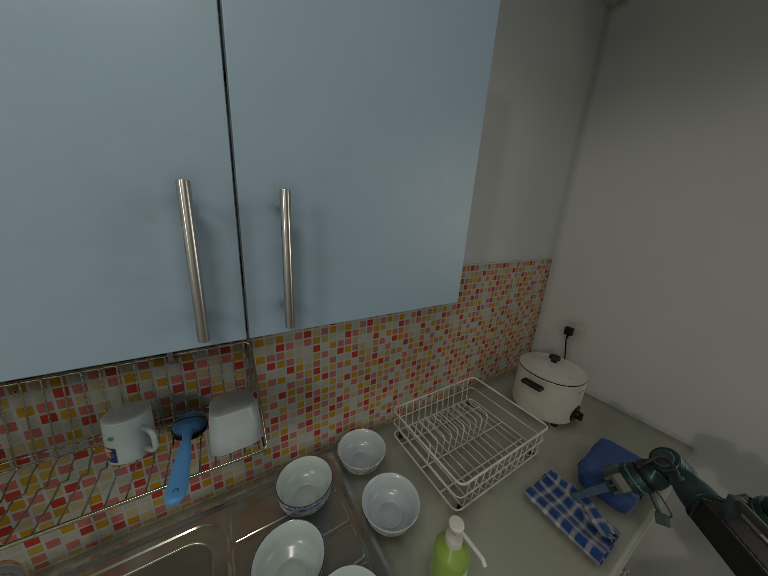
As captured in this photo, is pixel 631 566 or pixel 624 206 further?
pixel 631 566

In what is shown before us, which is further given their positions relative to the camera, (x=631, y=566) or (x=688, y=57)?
(x=631, y=566)

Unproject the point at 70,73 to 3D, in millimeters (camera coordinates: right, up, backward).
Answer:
(-265, 181, -229)

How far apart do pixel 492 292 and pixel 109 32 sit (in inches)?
46.99

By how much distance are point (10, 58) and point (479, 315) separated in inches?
47.95

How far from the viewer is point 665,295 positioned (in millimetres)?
1029

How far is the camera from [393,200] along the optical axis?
42.6 cm

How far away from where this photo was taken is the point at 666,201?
100.3cm

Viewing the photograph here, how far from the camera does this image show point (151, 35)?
0.25 m

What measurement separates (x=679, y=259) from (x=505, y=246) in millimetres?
590

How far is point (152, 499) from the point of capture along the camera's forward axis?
0.66 metres

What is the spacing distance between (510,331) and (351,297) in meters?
1.14

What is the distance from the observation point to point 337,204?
1.247ft

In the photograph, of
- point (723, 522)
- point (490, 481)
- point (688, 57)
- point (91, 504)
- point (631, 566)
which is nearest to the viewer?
point (723, 522)

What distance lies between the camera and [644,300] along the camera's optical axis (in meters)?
1.08

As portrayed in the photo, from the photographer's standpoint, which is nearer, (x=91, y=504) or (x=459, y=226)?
(x=459, y=226)

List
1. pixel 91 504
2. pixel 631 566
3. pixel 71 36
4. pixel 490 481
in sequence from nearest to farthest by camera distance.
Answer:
pixel 71 36, pixel 91 504, pixel 490 481, pixel 631 566

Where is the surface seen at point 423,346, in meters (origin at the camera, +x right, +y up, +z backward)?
(0.149, -0.221, -1.028)

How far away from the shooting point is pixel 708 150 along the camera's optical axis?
2.980 ft

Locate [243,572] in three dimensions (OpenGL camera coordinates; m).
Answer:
(-0.305, -0.617, -0.589)

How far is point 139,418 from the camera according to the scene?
51.2cm

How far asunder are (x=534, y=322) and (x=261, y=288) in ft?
4.77

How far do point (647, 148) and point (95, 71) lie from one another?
1.52 metres
